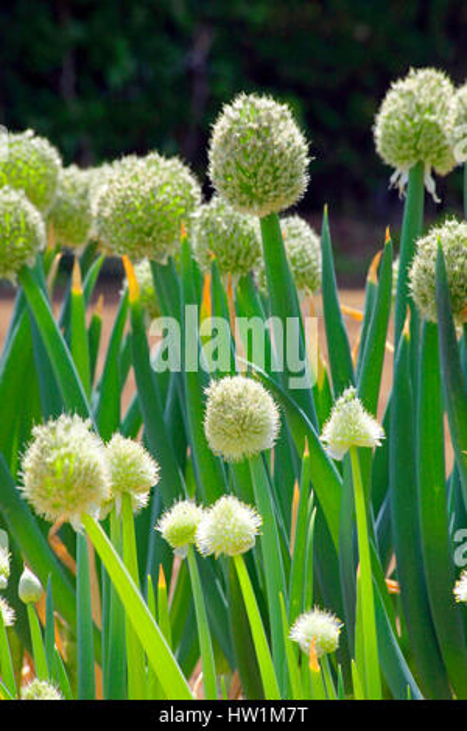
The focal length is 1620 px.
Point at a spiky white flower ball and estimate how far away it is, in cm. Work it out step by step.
Pixel: (416, 126)
Opposite edges: (402, 190), (421, 69)
Size in the image = √((421 - 402)² + (190 - 69)²) = 122 px
Real size ≈ 7.0 cm
Distance from the camera = focal length · real size / size in the image = 1620 · 7.0 / 122 = 93.0 cm
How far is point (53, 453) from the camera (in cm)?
63.4
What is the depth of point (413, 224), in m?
0.904
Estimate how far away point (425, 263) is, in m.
0.786
